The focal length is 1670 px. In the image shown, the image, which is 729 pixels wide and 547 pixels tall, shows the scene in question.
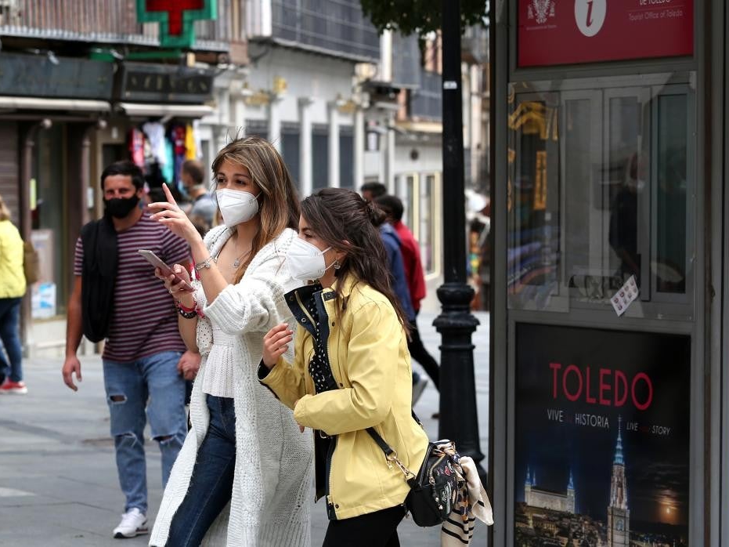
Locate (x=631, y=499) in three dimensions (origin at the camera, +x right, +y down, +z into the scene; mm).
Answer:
(1007, 852, 6309)

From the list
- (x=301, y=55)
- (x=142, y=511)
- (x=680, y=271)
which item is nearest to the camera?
(x=680, y=271)

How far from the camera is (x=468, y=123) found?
4956cm

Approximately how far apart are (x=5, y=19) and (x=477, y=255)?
2619 cm

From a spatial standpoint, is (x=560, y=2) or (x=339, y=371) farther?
(x=560, y=2)

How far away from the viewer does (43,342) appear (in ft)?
66.5

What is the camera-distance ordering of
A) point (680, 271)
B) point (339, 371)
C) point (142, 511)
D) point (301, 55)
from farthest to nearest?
1. point (301, 55)
2. point (142, 511)
3. point (680, 271)
4. point (339, 371)

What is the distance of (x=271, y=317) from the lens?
18.0 feet

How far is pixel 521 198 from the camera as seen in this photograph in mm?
6674

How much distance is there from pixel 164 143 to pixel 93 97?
2148 mm

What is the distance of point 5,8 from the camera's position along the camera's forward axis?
64.8 feet

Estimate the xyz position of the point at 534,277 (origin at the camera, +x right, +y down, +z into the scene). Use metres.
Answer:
(0.68, 0.02, 6.66)

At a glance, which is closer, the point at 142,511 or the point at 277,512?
the point at 277,512

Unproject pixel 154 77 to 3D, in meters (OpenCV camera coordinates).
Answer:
(-2.79, -2.61, 22.12)

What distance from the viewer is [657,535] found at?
6.24 metres

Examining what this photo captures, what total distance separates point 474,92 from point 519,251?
4410 cm

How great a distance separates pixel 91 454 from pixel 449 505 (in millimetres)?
6509

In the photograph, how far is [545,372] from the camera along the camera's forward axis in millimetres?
6606

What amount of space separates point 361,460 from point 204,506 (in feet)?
2.91

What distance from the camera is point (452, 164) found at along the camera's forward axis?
8905 mm

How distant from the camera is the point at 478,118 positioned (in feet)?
168

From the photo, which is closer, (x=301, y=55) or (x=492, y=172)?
(x=492, y=172)

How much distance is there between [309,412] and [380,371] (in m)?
0.24
